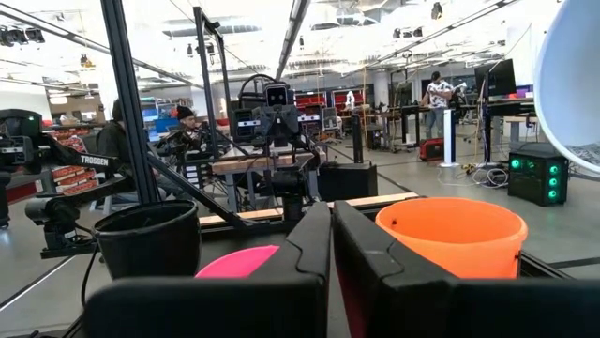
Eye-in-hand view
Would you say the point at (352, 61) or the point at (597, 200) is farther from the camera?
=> The point at (352, 61)
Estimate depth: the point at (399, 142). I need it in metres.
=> 5.86 m
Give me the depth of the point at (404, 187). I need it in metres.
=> 3.85 m
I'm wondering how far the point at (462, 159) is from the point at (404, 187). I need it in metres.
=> 1.61 m
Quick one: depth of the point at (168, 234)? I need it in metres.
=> 0.50 m
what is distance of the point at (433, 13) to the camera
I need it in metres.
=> 5.11 m
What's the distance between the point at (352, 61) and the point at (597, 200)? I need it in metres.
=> 3.84 m
